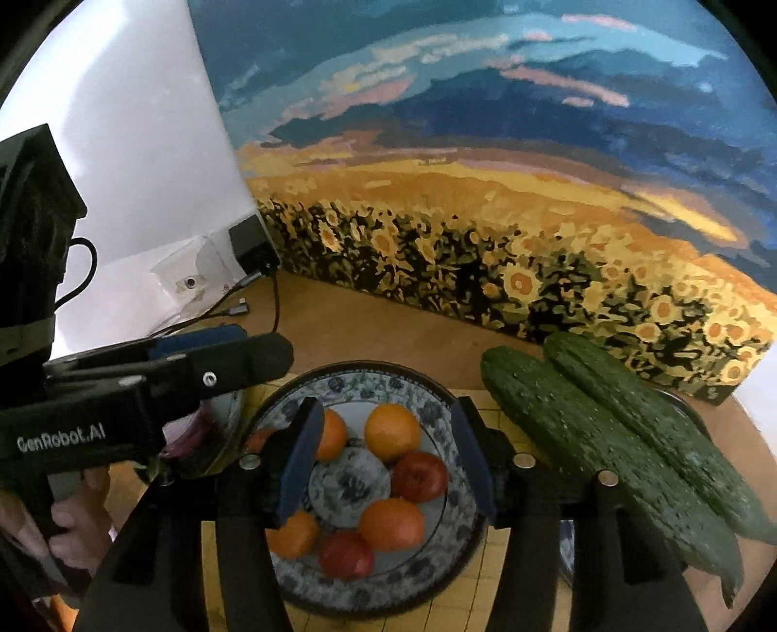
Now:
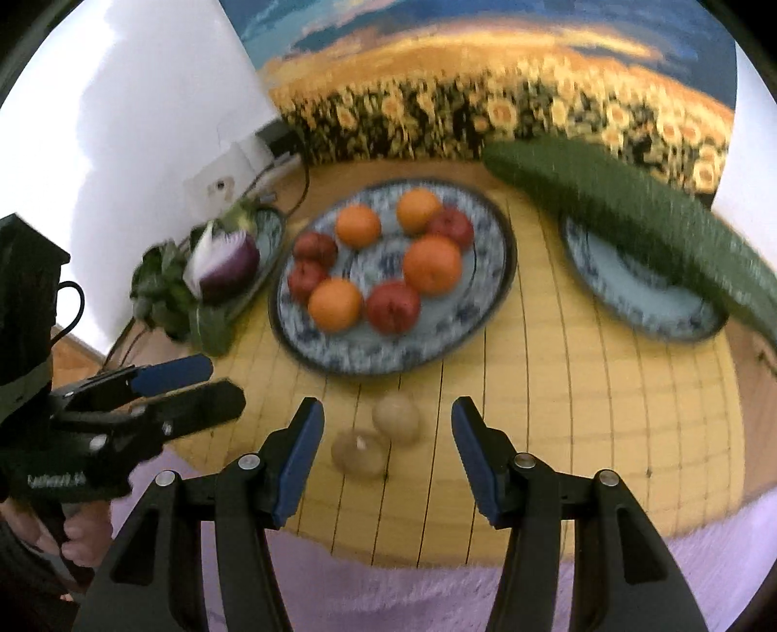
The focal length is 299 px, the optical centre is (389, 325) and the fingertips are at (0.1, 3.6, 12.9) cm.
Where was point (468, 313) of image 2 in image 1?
[423, 571]
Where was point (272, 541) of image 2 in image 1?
out of view
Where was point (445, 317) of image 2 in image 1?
[398, 567]
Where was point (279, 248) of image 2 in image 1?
[243, 404]
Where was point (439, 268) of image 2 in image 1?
[399, 540]
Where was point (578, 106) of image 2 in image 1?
[620, 293]
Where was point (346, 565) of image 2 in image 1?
out of view
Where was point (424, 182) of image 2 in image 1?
[405, 379]
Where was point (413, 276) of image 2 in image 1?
[371, 534]
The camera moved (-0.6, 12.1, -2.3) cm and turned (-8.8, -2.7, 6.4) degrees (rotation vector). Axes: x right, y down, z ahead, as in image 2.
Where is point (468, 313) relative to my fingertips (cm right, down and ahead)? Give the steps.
In image 1: (423, 571)
Lens distortion: too large to triangulate
Depth by eye ≈ 16.5 cm
Right of the camera = (x - centre x) × depth / focal length = (468 - 389) × 16.5 / 299 = 4.4 cm
Down from the camera = (y - centre y) × depth / focal length = (313 - 325) × 16.5 / 299 = -0.7 cm
From the fingertips = (right, down, depth) - fingertips = (4.4, -0.7, 16.5) - (0.1, 3.6, 12.9) = (4.3, -4.3, 3.6) cm
Between the fingers? no
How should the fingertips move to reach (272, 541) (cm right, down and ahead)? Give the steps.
In image 1: out of view, so can't triangulate
Depth by eye ≈ 13.0 cm
Right of the camera ≈ -6.8 cm
Down from the camera ≈ 12.5 cm
From the fingertips = (right, down, depth) - fingertips = (-6.8, 12.5, 13.0) - (0.1, 3.6, 12.9) = (-6.9, 8.9, 0.1) cm
Between the fingers? no
